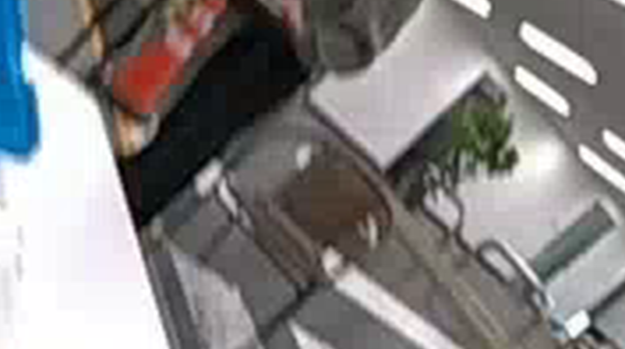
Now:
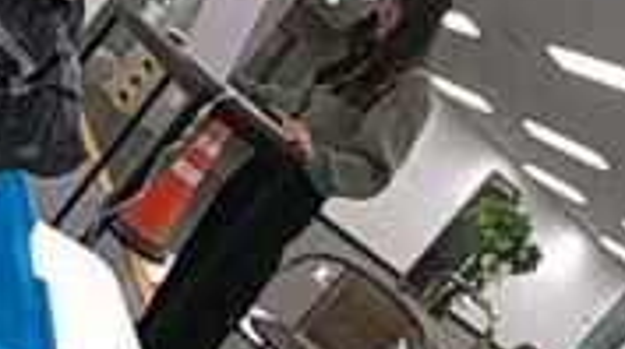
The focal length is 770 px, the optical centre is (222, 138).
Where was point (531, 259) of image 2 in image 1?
[508, 161]
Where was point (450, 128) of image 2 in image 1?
[444, 29]
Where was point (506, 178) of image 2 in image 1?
[495, 82]
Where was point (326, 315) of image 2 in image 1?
[302, 192]
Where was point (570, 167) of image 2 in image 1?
[559, 77]
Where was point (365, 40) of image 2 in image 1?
out of view
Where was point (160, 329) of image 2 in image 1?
[140, 186]
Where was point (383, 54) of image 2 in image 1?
out of view
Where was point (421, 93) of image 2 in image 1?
out of view
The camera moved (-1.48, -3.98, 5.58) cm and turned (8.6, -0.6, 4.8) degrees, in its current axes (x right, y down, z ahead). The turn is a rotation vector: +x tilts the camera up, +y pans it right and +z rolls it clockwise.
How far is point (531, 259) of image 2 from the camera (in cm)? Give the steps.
In image 1: (508, 161)
Lens distortion: small
Corrected for the turn = (508, 161) rotated by (-8.6, 0.6, -4.8) degrees = (527, 253)
Disparity in y = 253 - 259 = -6 px, too small to triangulate
Estimated depth ~ 570.9 cm
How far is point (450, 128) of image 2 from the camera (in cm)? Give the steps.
In image 1: (444, 29)
Lens distortion: small
Corrected for the turn = (444, 29) rotated by (-8.6, 0.6, -4.8) degrees = (445, 127)
Disparity in x = 445 - 450 = -5 px, too small to triangulate
Estimated depth ~ 575.1 cm
